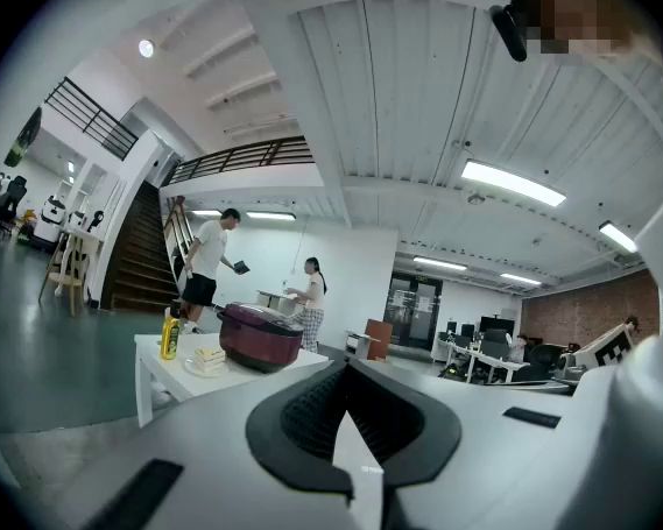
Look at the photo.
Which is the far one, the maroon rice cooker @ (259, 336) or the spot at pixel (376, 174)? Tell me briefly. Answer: The spot at pixel (376, 174), it's more distant.
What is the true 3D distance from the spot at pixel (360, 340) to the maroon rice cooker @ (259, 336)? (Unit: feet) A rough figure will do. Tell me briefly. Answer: Best guess: 7 ft.
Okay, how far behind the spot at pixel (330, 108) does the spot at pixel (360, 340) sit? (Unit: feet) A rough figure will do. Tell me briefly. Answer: The spot at pixel (360, 340) is 4 ft farther back.
